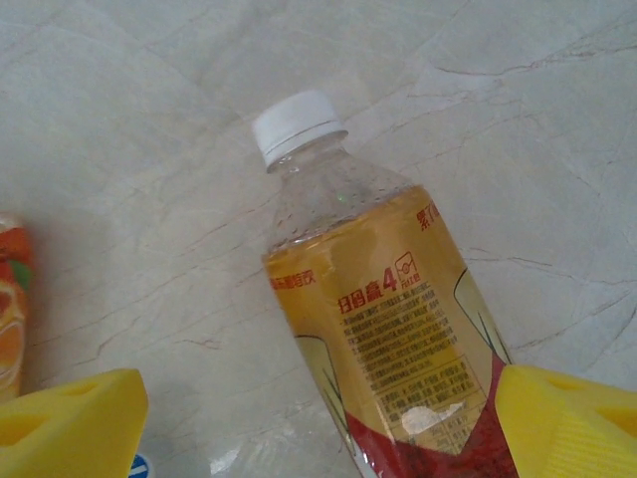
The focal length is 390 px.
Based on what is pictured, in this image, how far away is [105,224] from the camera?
178 mm

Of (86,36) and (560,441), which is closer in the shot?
(560,441)

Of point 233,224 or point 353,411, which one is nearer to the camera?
point 353,411

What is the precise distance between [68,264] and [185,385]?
7.9 cm

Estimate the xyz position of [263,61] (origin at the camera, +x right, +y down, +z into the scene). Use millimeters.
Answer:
(-22, -79, 172)

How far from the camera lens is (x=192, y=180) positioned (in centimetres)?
17.6

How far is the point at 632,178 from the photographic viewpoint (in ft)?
0.573

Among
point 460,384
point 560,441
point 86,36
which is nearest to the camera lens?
point 560,441

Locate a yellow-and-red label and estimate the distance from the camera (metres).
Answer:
(373, 319), 0.115 metres

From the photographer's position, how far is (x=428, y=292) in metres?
0.115

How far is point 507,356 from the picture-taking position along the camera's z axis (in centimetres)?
13.0

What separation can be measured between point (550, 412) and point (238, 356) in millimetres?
137

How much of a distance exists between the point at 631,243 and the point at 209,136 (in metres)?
0.198

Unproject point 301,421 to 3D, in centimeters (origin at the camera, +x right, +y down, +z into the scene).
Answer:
(-0.6, 8.6, 18.5)

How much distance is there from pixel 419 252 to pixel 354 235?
2.0 centimetres

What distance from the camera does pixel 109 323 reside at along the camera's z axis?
182mm

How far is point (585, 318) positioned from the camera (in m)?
0.180

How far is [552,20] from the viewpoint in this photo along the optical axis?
169mm
